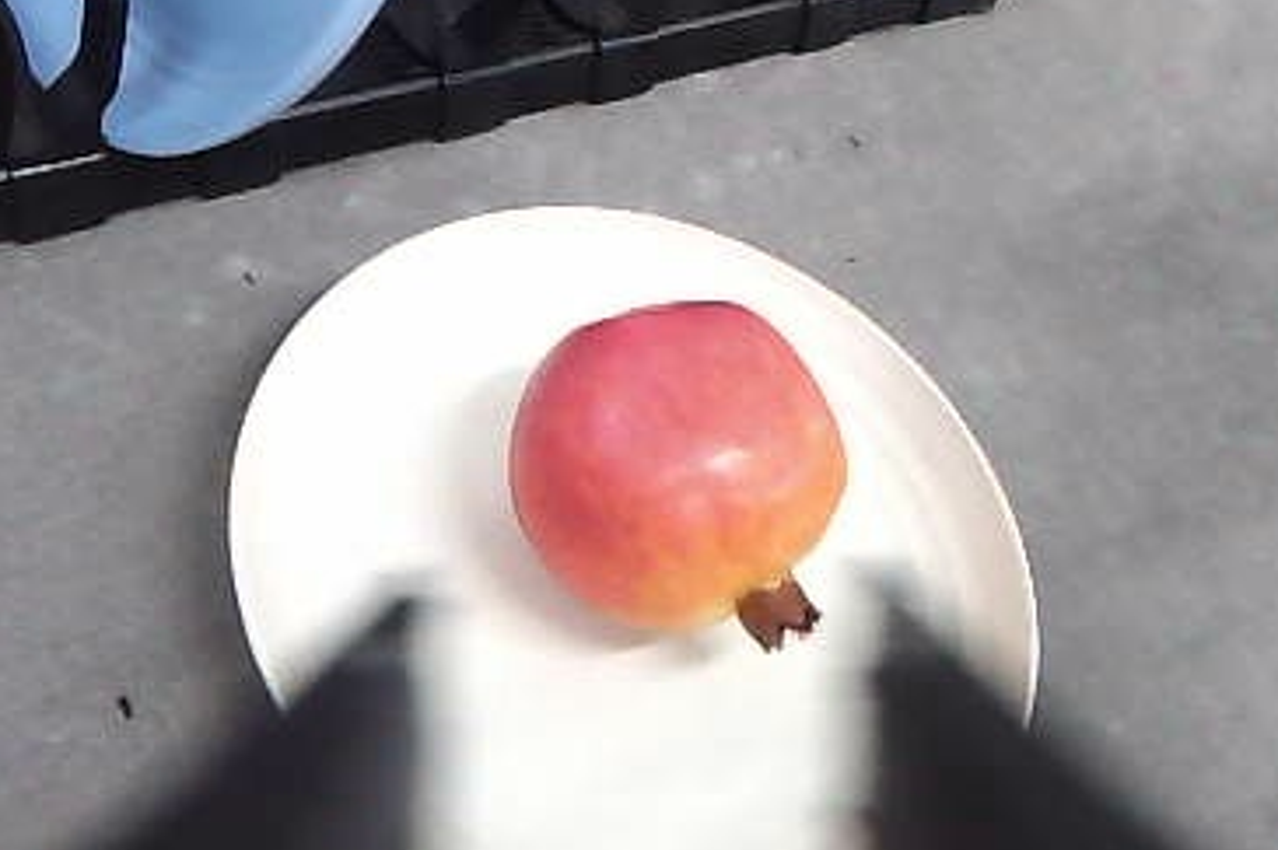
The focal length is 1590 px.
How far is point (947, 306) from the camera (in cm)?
50.5
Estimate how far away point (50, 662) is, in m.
0.349
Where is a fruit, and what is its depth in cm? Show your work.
Position in the image: (677, 445)
Opposite edges: (512, 435), (843, 492)
Size in the image = √((843 − 512)² + (492 − 435)²) = 336 px
Actual size ≈ 7.7 cm
Distance = focal length × actual size / size in the image = 1590 × 7.7 / 336 = 36.4 cm
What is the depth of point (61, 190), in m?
0.412
